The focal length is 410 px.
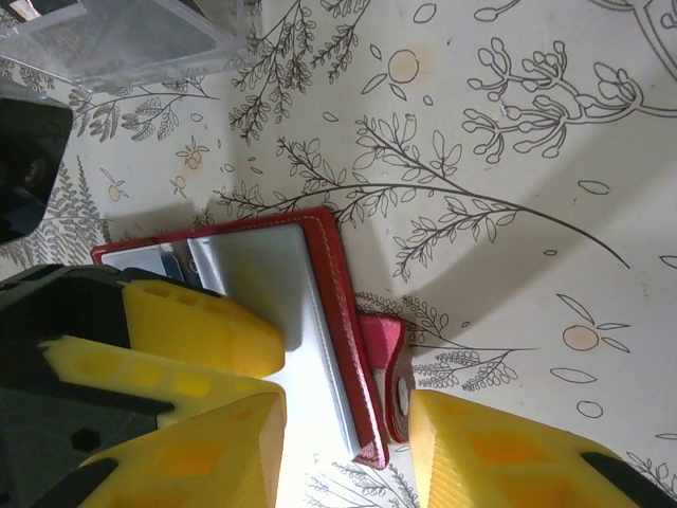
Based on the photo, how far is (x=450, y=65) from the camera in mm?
109

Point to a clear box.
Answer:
(116, 43)

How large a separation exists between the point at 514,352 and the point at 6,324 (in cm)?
14.7

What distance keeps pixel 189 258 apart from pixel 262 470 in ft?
0.410

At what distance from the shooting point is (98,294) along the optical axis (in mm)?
147

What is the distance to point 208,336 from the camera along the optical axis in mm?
155

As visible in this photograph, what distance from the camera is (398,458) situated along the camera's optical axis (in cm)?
16.3

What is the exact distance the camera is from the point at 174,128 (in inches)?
6.65

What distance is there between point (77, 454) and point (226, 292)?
0.088m

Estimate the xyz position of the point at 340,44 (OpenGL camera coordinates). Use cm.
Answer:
(0.0, 6.2, -12.2)

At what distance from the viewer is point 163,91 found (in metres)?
0.166

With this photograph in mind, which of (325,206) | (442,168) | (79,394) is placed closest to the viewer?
(79,394)

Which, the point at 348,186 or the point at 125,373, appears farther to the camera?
the point at 348,186

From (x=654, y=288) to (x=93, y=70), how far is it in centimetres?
20.6

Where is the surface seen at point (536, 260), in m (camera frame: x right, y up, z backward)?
(0.054, -0.002, -0.113)

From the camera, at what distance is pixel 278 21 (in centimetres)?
13.0

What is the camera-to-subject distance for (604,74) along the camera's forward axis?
0.304 feet
